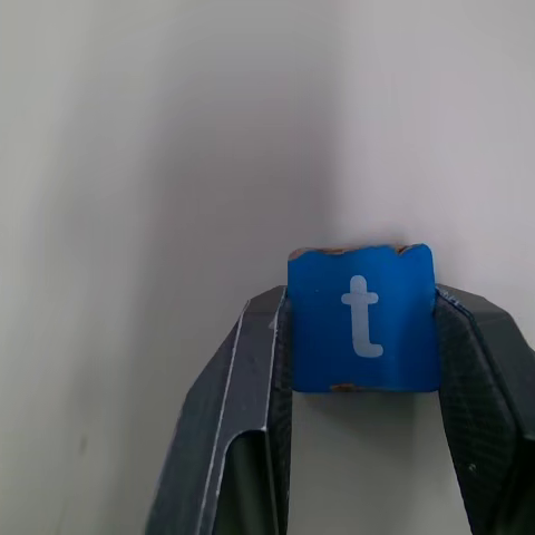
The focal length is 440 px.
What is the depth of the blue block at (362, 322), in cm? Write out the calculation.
Physical size ≈ 3.0 cm
Edge pixels: (359, 248), (366, 390)
Apparent size = √((366 - 359)² + (390 - 248)²) = 142 px
Depth = focal length × physical size / apparent size = 440 × 3.0 / 142 = 9.3 cm
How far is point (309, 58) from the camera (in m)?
0.12
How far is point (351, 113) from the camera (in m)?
0.12
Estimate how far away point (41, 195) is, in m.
0.12
